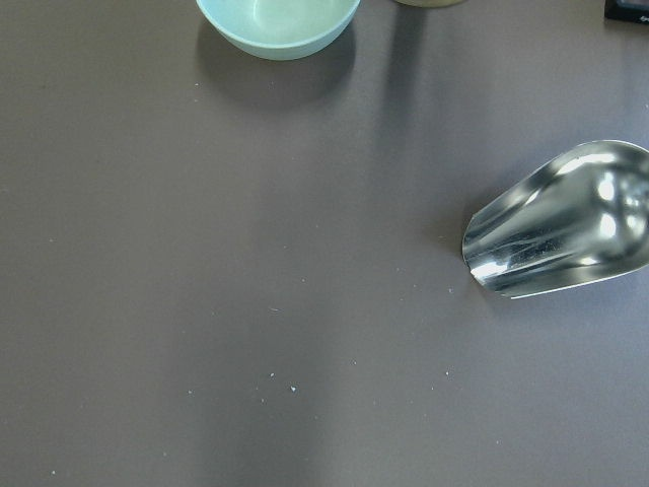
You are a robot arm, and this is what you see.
Q: How far away does pixel [523, 274] sit from the point where this was shot? No need to be exact.
A: 36 cm
Q: the depth at pixel [254, 304]? No need to be exact.
A: 37 cm
Q: Looking at this photo, what's the depth of pixel [150, 263]? No need to be exact.
A: 37 cm
Q: Range to pixel [162, 316]? No need to be exact.
A: 37 cm
Q: what depth is pixel [118, 328] at
No need to be exact.
A: 37 cm
Q: Camera-to-pixel [72, 77] range? No need to be exact.
A: 40 cm
